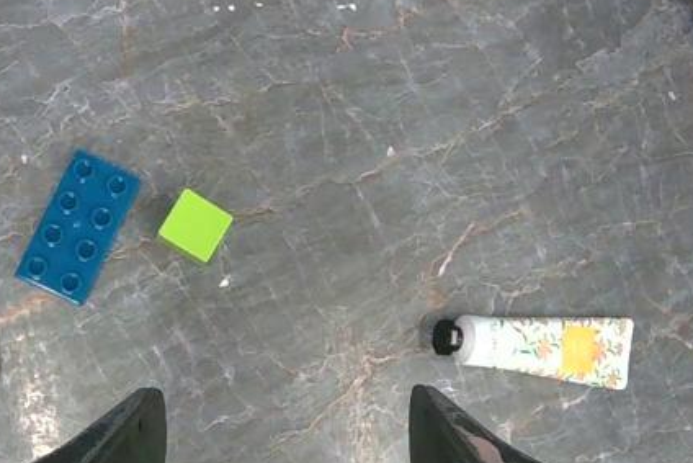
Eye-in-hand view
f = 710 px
1. In the wrist camera image, does the green brick @ (x=198, y=223) need to be moved right or left to be at the cream tube?
Options: right | left
right
2. Which vertical direction in the image is the cream tube from the green brick @ (x=198, y=223)? Answer up or down.
Options: up | down
down
3. Does the cream tube measure under 1 cm across?
Options: No | Yes
No
4. Does the green brick @ (x=198, y=223) measure more than 1 cm in width?
Options: No | Yes
Yes
